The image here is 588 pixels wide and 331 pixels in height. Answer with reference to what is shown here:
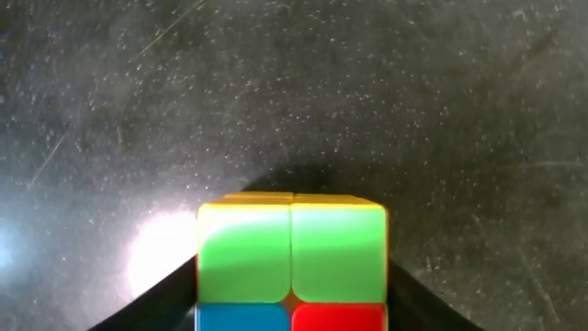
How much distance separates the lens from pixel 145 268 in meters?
0.129

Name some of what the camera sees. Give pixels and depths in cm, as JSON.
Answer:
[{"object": "cube", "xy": [291, 262], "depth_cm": 7.3}]

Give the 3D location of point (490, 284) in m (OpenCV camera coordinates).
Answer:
(0.083, 0.049, 0.125)

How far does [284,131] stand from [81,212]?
0.315 feet

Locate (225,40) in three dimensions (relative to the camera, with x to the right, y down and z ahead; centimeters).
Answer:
(-3.0, -5.7, 13.4)

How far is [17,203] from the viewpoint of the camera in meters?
0.132

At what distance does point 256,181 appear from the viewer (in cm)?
13.0

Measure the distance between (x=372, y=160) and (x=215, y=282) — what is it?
8.3cm

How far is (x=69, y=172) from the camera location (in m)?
0.133

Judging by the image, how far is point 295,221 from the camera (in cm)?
7.4

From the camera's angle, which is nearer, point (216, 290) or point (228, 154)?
point (216, 290)

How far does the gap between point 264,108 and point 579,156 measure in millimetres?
136

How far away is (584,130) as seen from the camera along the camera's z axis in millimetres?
128

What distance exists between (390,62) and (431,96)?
0.074 ft

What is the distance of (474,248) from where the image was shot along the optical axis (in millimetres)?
126

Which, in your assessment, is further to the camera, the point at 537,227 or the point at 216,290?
the point at 537,227

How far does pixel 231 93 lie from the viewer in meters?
0.133
